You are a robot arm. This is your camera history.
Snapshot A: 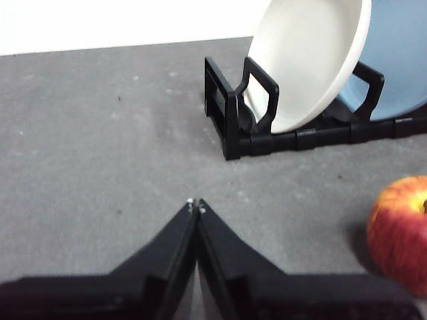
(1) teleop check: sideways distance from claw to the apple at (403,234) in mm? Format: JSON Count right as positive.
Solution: {"right_mm": 131}
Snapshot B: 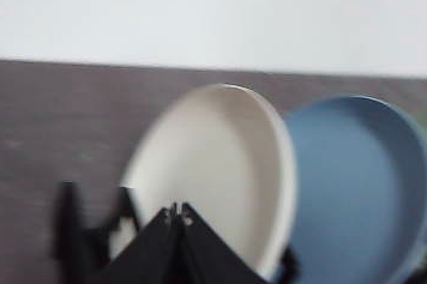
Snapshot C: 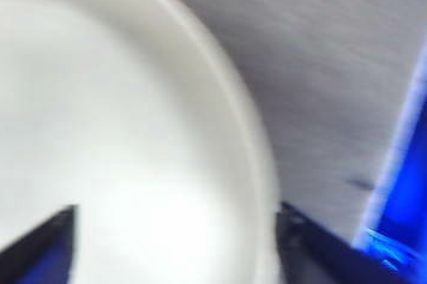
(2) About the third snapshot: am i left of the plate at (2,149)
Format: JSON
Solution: {"estimate": false}
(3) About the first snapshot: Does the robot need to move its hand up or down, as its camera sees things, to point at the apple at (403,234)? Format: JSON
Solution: {"estimate": "down"}
